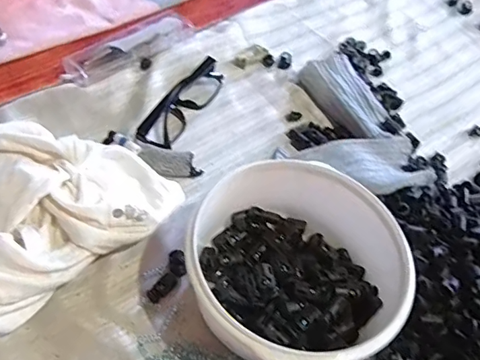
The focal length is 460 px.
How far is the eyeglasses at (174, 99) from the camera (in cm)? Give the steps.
Edge pixels: (216, 60), (143, 143)
Real size ≈ 11.8 cm
Size in the image = √((216 - 143)² + (143 - 60)²) = 111 px
Distance from the camera = focal length × real size / size in the image = 460 × 11.8 / 111 = 48.9 cm
